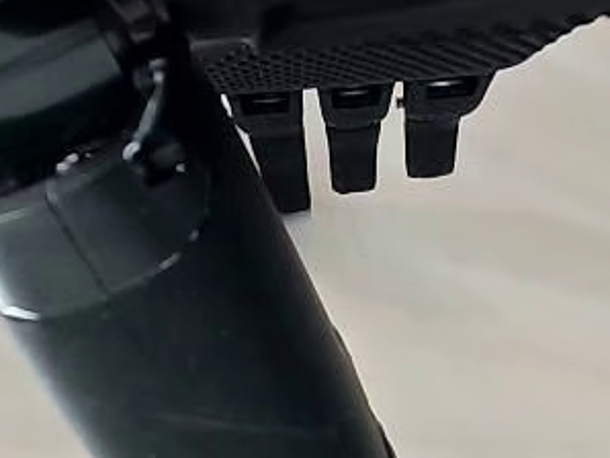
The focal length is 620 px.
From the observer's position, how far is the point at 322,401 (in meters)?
0.077

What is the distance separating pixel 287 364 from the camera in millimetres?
73

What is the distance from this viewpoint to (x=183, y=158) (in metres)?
0.061

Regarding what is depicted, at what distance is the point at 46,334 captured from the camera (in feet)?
0.212

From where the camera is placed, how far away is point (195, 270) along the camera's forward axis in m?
0.064

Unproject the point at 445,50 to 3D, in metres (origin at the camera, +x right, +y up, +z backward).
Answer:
(0.016, 0.021, -0.073)

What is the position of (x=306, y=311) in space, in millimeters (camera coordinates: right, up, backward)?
(0, -10, -76)

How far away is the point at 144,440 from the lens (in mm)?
71

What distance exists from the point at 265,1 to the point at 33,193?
28mm

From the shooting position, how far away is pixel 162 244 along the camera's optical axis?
0.203 ft

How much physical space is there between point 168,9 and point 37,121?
16 mm

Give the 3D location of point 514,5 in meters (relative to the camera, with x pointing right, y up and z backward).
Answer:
(0.020, 0.022, -0.062)

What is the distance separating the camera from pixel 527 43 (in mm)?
73

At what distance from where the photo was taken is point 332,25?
0.209 feet
